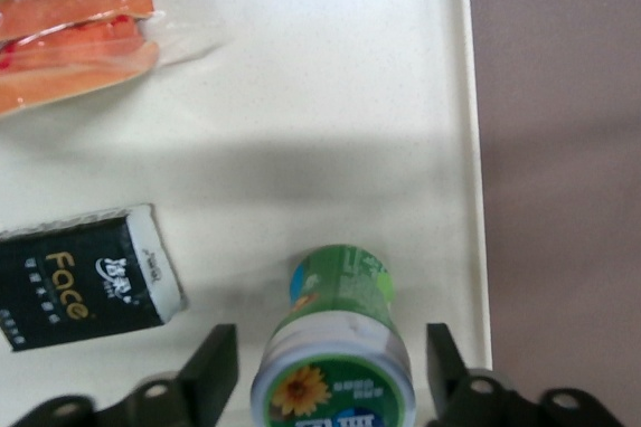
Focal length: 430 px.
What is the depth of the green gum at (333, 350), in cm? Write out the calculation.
Real size ≈ 4.6 cm
Opposite edges: (264, 350), (405, 350)
Apparent size = 405 − 264 = 141 px
Distance = focal length × real size ÷ apparent size = 430 × 4.6 ÷ 141 = 14.0 cm
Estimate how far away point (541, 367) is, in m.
0.23
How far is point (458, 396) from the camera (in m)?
0.10
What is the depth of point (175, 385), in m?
0.11
